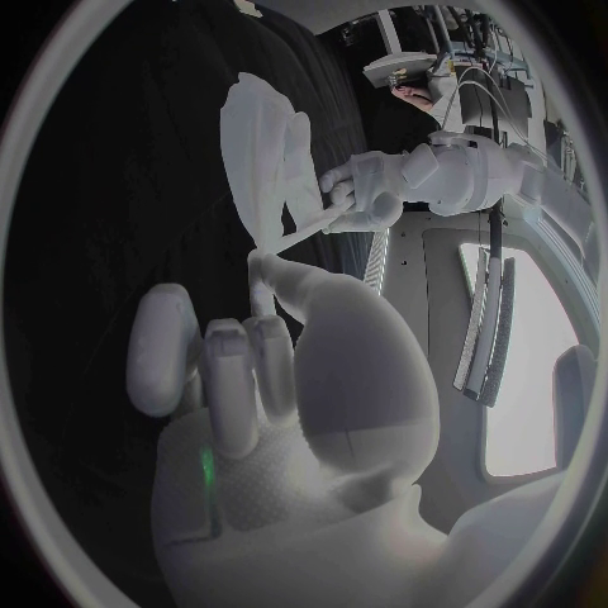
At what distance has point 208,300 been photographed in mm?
465

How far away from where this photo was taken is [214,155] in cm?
41.9

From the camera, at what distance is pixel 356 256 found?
5.268 feet

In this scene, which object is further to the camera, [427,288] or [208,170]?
[427,288]

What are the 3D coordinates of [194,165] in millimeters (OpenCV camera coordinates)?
(-302, -318, 375)

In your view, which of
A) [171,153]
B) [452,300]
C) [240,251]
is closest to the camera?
[171,153]

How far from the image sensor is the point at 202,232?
428 mm

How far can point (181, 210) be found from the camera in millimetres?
370

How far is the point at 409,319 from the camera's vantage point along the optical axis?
5.093 feet

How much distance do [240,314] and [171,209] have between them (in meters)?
0.338

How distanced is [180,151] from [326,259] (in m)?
0.867

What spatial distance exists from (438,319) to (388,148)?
1938mm

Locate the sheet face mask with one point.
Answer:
[259, 146]

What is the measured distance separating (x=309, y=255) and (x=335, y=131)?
0.920 m

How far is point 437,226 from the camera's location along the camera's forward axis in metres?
1.986

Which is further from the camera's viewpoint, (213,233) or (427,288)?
(427,288)

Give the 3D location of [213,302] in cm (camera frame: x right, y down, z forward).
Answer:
(-26.0, -0.5, 47.8)

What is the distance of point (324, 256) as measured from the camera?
3.378ft
